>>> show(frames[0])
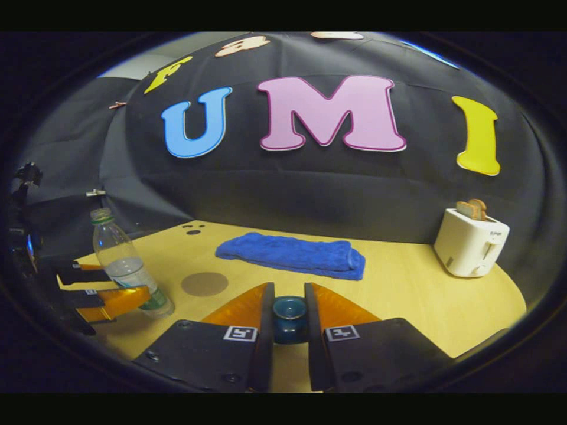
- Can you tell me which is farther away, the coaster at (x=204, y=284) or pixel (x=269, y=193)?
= pixel (x=269, y=193)
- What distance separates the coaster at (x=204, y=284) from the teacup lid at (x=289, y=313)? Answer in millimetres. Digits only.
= 307
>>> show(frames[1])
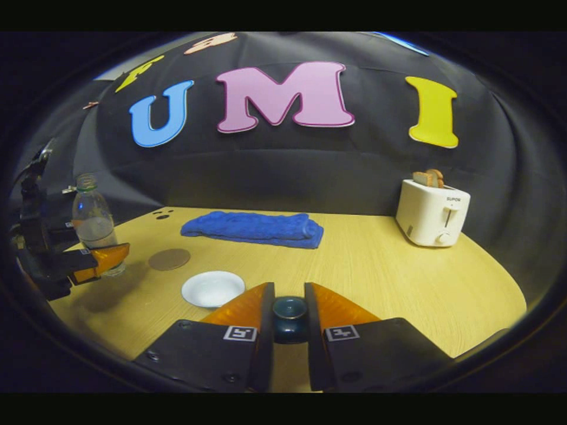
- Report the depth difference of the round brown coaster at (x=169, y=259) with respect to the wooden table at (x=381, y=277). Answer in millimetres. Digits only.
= 71
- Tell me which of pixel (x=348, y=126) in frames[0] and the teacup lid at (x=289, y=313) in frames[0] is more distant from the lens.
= pixel (x=348, y=126) in frames[0]
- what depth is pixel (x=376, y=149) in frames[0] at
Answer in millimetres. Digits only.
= 409
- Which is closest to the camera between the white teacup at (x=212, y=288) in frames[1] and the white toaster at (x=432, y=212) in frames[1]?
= white teacup
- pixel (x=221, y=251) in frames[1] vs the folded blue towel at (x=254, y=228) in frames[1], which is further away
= folded blue towel at (x=254, y=228) in frames[1]
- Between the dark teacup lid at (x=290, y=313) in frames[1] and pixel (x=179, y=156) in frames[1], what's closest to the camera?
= dark teacup lid at (x=290, y=313) in frames[1]
